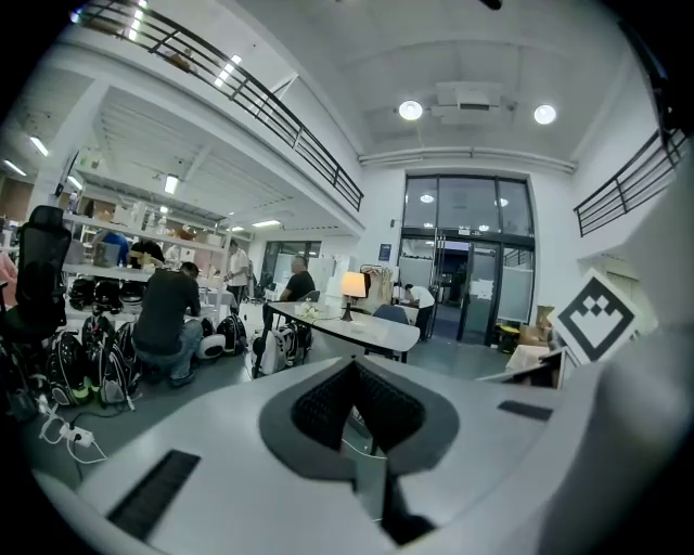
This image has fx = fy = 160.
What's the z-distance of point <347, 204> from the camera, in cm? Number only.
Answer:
359.8
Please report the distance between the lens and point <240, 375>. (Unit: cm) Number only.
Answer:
123.3
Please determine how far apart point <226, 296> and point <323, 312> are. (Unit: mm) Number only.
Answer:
2217
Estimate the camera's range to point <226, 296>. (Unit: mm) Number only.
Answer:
2458
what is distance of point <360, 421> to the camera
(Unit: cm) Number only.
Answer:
88.6
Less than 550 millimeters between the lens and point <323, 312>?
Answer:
No
